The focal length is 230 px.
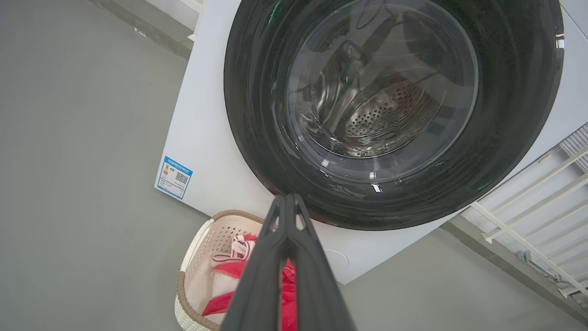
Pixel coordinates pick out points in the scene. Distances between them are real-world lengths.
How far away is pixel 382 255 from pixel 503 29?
1.513 feet

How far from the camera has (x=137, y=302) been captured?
0.367 m

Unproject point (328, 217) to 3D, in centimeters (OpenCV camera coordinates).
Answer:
(6.7, 10.5, 41.2)

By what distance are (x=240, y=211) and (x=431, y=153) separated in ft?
1.191

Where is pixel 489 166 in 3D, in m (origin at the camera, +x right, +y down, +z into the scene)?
(0.291, 0.009, 0.321)

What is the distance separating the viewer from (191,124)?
40.2 centimetres

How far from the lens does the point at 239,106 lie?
0.338 metres

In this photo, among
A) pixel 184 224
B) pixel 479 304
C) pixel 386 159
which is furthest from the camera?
pixel 479 304

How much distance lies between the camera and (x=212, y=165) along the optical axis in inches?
17.52

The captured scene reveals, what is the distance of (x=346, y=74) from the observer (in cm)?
35.4

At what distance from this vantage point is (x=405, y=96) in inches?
13.88

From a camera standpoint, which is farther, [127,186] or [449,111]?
[127,186]

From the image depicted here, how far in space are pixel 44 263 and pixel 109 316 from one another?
0.441ft

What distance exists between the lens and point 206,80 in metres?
0.355

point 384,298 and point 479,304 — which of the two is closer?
point 384,298

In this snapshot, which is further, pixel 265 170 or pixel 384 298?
pixel 384 298

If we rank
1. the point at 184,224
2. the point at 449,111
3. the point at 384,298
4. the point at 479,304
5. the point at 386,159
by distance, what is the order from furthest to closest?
the point at 479,304, the point at 384,298, the point at 184,224, the point at 386,159, the point at 449,111

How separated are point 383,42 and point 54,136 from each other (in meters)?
0.692

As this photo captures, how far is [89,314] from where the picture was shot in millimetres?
325

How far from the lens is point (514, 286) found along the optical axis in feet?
3.481

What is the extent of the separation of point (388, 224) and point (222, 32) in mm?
410

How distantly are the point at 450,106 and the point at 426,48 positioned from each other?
9.4 centimetres

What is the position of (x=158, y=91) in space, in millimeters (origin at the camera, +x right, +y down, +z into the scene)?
(-464, -241, 779)
